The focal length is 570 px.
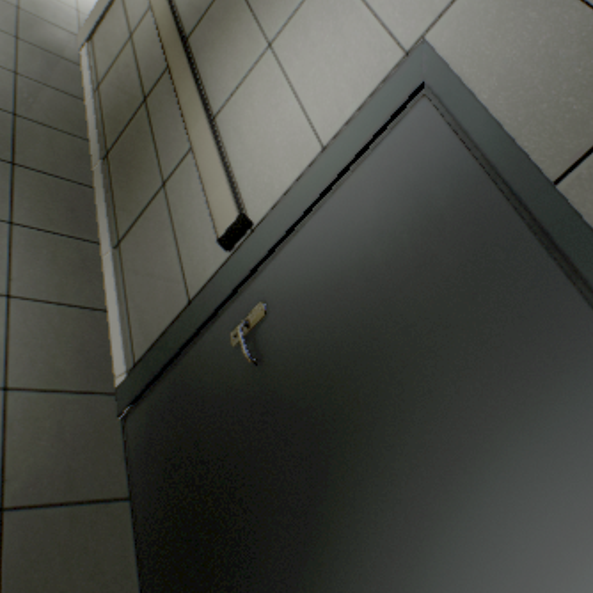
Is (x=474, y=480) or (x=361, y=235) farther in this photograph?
(x=361, y=235)

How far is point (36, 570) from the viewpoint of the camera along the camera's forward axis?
236 centimetres

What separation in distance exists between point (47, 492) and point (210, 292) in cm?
98

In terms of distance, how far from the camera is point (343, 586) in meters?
1.76

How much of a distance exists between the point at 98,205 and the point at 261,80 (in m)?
1.58

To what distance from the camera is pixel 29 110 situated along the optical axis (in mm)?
3900

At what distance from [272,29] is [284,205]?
1012mm

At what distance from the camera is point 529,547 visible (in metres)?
1.36

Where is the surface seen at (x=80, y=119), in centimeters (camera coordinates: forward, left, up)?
(419, 154, 130)

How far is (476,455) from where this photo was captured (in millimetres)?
1490

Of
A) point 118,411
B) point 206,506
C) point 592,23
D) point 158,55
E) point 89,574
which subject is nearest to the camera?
point 592,23

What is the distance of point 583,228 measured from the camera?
52.4 inches

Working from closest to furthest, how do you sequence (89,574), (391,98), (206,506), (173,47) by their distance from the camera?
(391,98), (206,506), (89,574), (173,47)

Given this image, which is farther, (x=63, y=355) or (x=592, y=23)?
(x=63, y=355)

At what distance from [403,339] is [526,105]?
785 mm

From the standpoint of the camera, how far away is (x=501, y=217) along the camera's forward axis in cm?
152

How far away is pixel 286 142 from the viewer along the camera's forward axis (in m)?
2.38

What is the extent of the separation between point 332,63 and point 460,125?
2.66 ft

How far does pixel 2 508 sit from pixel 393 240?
1765 mm

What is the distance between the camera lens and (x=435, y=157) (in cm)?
173

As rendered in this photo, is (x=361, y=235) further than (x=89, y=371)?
No

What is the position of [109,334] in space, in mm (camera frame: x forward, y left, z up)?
(3186, 949, -166)

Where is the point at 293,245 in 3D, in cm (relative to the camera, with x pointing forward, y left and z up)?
(219, 0, 21)
